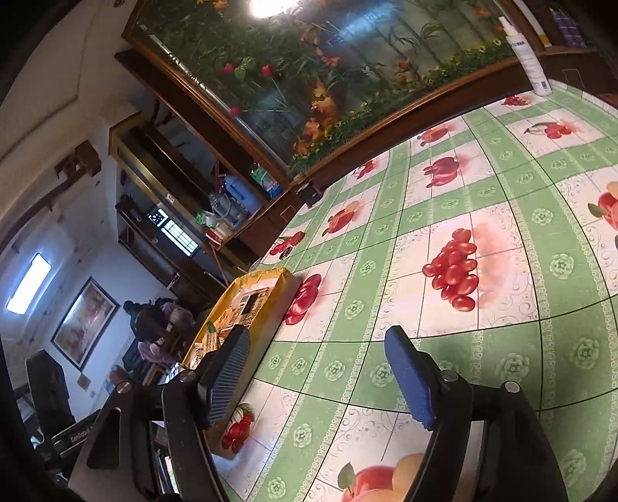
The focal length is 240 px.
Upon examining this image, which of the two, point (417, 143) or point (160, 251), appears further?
point (160, 251)

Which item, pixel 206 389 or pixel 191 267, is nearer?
pixel 206 389

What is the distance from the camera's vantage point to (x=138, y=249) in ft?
12.559

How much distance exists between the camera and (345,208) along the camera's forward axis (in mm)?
457

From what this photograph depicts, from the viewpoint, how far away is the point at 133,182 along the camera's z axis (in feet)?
8.854

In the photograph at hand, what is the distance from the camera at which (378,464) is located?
0.357 ft

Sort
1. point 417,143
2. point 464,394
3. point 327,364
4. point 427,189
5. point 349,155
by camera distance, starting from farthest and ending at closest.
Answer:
point 349,155 > point 417,143 > point 427,189 > point 327,364 > point 464,394

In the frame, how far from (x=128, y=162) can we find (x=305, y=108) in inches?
77.61

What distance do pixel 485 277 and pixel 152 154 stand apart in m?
2.652

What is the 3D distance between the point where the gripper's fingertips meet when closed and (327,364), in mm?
99

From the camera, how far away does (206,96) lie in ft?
3.853

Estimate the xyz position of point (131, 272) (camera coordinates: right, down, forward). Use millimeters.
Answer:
(-3747, 130, 3793)

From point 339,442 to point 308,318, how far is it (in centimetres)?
16.5

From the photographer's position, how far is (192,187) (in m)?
2.044

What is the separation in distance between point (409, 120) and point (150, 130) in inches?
95.32

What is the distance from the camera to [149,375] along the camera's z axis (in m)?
2.351

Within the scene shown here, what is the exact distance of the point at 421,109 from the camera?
33.66 inches

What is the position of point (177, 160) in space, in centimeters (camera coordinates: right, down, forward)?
(-138.9, -106.4, 194.4)

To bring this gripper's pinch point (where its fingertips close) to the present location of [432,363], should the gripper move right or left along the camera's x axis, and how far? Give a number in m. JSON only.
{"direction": "right", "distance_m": 0.045}

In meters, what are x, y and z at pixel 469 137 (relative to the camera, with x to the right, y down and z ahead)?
(0.263, -0.219, 0.298)

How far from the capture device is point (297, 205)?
1572 millimetres

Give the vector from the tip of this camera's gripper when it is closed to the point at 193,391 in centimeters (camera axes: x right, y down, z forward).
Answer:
(-4.5, 0.8, -6.1)

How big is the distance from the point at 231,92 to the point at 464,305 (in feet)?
5.431

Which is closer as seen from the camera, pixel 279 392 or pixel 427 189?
pixel 279 392

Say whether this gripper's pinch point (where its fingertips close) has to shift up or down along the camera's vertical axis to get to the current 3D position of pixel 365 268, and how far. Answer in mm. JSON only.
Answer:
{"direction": "up", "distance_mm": 34}

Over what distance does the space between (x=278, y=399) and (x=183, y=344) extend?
3.412 m

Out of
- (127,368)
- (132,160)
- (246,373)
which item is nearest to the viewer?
(246,373)
